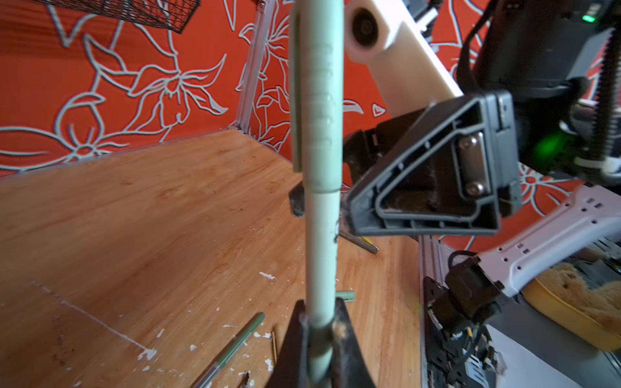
farther object (the point at (313, 189) | the point at (256, 179)): The point at (256, 179)
3D distance between the point at (256, 179) and the point at (225, 355): 0.387 m
the point at (86, 102) compared to the point at (164, 247), nearer: The point at (164, 247)
the point at (270, 204)–the point at (86, 102) distance: 0.399 m
closest to lens, the point at (102, 61) or the point at (225, 355): The point at (225, 355)
the point at (270, 204) z-depth: 0.539 m
